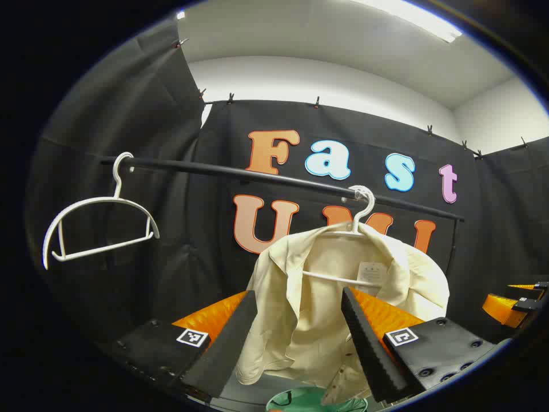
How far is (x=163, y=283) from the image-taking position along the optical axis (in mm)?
683

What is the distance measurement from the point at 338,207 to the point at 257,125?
69.1 centimetres

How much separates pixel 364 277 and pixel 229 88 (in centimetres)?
151.3

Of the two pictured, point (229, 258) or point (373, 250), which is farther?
point (229, 258)

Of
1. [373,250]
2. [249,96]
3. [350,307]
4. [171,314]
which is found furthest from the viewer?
[249,96]

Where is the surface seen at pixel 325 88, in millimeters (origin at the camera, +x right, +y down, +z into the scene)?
(356, -1048, 1117)

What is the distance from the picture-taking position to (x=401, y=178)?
2.526ft

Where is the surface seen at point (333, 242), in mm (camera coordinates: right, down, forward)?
(107, 76, 318)

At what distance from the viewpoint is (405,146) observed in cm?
78.8

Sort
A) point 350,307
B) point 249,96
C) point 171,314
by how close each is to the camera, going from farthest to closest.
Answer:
point 249,96 → point 171,314 → point 350,307

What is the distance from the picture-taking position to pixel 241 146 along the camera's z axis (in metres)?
0.960

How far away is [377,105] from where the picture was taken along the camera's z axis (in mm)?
1066

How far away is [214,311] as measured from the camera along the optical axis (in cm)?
10.1

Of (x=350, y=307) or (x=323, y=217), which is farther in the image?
(x=323, y=217)

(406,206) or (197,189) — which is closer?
(406,206)

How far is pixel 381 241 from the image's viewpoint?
0.245m

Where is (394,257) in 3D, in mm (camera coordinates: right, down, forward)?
(179, 89, 223)

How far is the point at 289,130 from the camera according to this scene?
36.18 inches

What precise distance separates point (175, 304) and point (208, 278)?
10.38 inches

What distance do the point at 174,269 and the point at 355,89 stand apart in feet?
6.039

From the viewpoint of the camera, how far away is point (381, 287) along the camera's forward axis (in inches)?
9.86

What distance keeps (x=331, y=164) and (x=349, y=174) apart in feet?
0.341

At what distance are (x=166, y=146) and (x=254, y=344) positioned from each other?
0.911 metres
